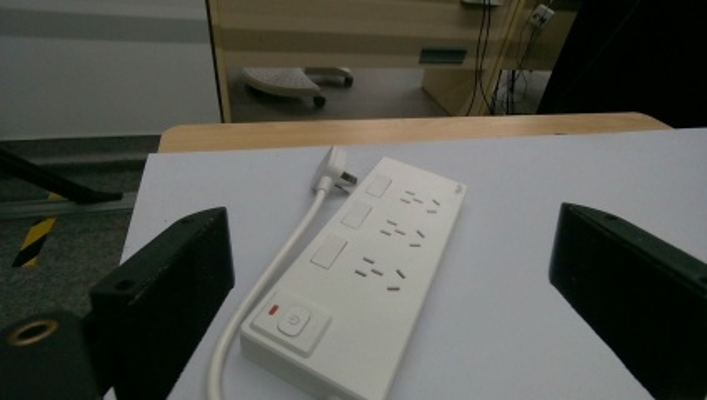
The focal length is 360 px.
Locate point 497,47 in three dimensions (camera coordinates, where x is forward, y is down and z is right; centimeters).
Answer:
(154.1, -65.5, 61.6)

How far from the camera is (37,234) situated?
1.046 m

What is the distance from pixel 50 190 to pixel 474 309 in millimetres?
1319

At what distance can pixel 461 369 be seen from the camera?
0.220 m

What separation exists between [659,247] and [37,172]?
1.419 metres

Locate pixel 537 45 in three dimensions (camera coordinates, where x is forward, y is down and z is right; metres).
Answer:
(1.577, -0.679, 0.807)

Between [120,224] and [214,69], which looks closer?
[120,224]

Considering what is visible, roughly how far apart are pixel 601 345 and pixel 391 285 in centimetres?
15.1

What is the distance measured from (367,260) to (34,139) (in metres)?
1.543

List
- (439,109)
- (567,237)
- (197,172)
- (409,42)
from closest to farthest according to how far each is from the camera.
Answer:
(567,237)
(197,172)
(409,42)
(439,109)

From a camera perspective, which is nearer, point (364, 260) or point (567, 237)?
point (567, 237)

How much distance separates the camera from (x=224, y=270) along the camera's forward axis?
92mm

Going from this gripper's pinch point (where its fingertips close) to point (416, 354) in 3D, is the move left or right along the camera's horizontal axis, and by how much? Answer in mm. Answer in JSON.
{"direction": "right", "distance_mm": 29}

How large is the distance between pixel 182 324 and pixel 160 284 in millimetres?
12

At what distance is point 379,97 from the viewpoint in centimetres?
207.0

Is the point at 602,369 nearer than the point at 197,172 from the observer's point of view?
Yes

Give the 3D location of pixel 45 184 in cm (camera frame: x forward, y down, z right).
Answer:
(108.1, -4.9, -92.8)

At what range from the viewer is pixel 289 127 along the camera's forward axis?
46.3cm

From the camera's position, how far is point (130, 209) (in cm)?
116.2

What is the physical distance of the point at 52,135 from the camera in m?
1.269

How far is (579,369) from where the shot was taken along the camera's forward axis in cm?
22.9

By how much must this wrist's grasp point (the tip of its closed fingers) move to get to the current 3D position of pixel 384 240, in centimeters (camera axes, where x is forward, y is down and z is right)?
(14.9, 2.2, 1.2)

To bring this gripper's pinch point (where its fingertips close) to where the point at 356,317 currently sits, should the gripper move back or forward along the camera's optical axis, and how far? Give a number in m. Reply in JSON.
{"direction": "forward", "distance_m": 0.098}

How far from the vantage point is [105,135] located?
131.3 centimetres

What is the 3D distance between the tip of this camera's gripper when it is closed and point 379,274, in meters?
0.131

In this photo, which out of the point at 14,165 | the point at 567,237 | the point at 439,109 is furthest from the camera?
the point at 439,109

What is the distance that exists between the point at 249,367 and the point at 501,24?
1.651 m
